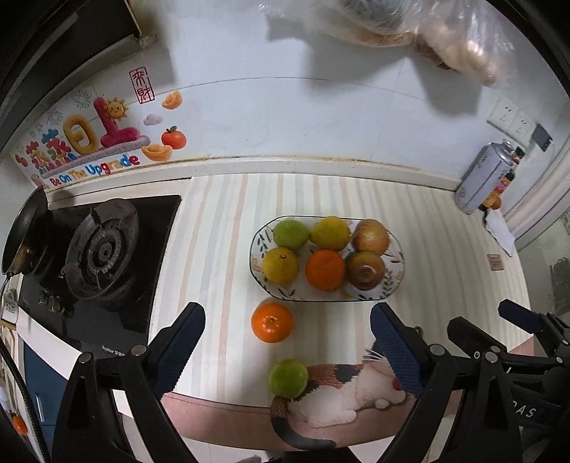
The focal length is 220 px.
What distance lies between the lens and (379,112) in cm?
34.5

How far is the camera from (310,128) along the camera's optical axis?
1.300 ft

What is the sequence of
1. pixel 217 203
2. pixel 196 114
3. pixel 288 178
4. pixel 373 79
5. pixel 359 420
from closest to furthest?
pixel 359 420, pixel 373 79, pixel 196 114, pixel 217 203, pixel 288 178

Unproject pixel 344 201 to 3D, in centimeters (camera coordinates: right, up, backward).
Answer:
(12.5, 8.9, -46.1)

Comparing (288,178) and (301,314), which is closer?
(301,314)

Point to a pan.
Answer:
(25, 232)

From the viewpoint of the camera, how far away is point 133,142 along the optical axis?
386 mm

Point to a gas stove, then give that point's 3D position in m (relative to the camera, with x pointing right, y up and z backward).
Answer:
(103,249), at (-0.419, -0.018, -0.369)

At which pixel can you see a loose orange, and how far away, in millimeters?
[273,322], 295 millimeters

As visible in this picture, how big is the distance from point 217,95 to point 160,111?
0.129 metres

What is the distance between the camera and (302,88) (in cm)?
31.6

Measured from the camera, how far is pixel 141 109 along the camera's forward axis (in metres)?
0.314

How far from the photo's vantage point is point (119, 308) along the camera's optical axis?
1.074 ft

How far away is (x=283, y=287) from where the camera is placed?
35.8 centimetres

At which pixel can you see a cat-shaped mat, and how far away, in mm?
(349, 395), 280 mm

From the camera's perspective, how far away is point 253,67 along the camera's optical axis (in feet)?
0.905

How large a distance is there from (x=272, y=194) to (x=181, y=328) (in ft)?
1.327

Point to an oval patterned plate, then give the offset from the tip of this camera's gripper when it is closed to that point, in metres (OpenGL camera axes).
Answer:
[395, 281], offset (0.193, -0.036, -0.218)

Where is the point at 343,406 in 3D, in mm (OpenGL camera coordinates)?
(91, -265, -271)

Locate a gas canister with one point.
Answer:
(481, 178)

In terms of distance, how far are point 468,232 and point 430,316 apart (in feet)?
0.933

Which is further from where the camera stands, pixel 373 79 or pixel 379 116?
pixel 379 116

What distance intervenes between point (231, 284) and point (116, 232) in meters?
0.304
